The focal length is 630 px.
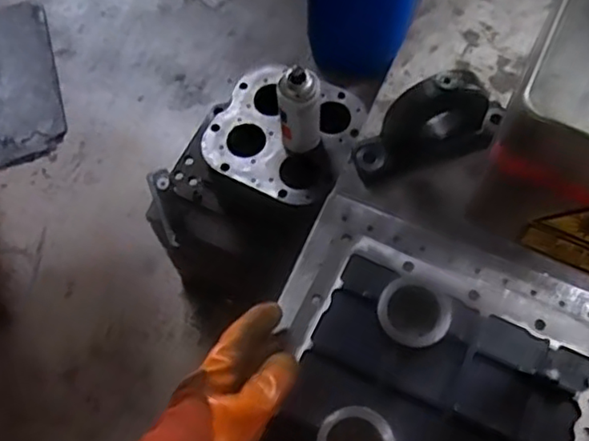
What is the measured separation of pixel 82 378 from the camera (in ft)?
4.272

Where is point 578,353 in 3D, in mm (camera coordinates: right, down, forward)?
(225, 106, 489)

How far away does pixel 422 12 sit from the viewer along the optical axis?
2.204ft

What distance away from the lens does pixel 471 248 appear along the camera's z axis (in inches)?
21.59

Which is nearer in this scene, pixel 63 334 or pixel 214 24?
pixel 63 334

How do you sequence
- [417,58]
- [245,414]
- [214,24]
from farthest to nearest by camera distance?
1. [214,24]
2. [417,58]
3. [245,414]

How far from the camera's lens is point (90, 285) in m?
1.373

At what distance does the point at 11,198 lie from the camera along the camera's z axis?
1.439m

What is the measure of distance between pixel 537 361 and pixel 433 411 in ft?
0.302

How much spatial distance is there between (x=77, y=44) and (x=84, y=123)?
279mm

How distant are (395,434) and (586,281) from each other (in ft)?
0.721

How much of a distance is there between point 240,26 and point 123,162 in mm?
474

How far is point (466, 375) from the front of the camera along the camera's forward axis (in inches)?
18.79

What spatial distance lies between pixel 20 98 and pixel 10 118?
38mm

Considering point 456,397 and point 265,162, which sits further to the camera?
point 265,162

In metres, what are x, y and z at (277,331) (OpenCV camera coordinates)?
(-0.013, 0.089, 0.499)

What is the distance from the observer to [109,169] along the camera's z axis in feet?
4.912

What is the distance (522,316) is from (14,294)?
1.134 meters

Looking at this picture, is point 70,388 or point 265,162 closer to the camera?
point 265,162

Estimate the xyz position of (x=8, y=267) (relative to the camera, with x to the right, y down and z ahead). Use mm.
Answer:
(-611, 101, 1357)

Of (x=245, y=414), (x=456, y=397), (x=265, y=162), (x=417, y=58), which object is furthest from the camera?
(x=265, y=162)

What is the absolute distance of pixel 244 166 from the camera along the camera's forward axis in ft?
3.166

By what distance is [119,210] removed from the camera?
144.8cm
